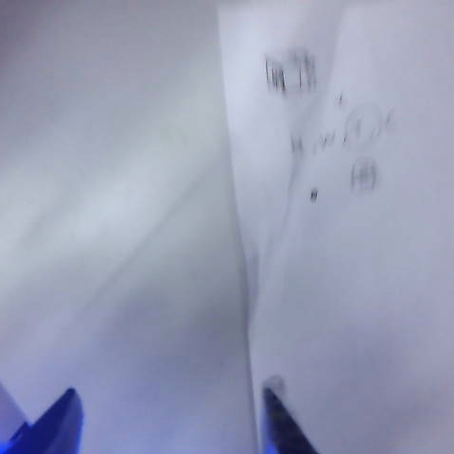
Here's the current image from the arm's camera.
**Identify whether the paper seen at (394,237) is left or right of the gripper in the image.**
right

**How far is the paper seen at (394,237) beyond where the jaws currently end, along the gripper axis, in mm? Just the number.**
92

